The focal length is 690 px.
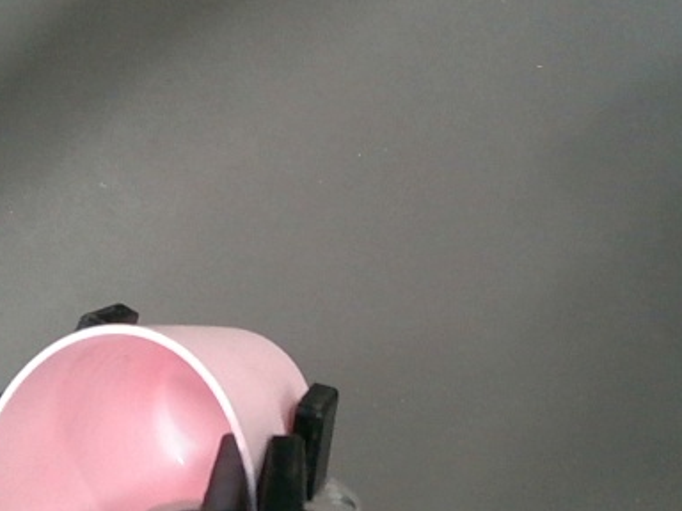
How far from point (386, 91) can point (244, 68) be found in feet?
0.413

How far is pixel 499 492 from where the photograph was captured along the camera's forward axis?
678 mm

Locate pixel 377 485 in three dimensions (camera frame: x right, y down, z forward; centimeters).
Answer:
(3.5, 22.8, 69.0)

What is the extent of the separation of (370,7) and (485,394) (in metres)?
0.363

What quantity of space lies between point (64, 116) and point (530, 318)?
46.5cm

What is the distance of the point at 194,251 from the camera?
64.5 cm

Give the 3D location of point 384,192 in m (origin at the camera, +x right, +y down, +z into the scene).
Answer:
(0.037, -0.056, 0.613)

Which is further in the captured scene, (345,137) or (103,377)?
(345,137)

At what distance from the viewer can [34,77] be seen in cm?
61.4

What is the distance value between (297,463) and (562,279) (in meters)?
0.513

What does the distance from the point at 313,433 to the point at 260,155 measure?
459 mm

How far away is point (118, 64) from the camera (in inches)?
23.82

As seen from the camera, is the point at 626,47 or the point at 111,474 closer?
the point at 111,474

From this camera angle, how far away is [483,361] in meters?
0.645

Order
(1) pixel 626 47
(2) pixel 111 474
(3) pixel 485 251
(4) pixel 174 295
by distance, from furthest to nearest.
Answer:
1. (4) pixel 174 295
2. (3) pixel 485 251
3. (1) pixel 626 47
4. (2) pixel 111 474

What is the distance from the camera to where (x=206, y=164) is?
2.041 ft

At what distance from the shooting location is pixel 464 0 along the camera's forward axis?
1.854 ft

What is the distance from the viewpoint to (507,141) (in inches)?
23.28

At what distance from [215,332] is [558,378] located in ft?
1.676

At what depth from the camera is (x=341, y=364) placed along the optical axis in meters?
0.660

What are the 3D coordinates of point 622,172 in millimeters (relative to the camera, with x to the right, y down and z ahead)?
(234, -69, 589)

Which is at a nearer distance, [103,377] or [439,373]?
[103,377]

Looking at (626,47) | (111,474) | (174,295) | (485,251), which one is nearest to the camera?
(111,474)
